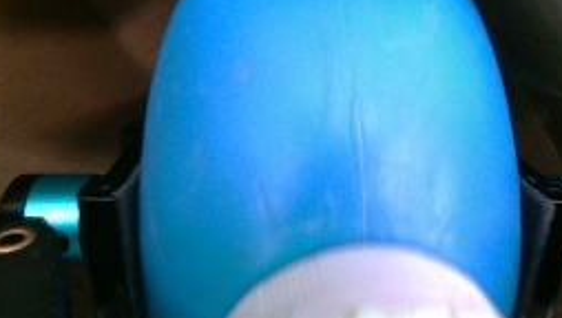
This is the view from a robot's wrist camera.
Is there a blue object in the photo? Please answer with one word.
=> Yes
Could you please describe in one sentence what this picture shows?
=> A smooth, rounded blue object with a pale, curved area at its bottom fills most of the view, with dark gripper parts on either side and a brownish background.
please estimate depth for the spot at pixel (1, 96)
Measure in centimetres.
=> around 10.4 cm
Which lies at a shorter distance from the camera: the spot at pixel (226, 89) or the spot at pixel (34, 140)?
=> the spot at pixel (226, 89)
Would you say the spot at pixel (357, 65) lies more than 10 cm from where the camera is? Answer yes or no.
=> no
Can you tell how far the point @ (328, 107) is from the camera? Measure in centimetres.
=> around 6.9 cm
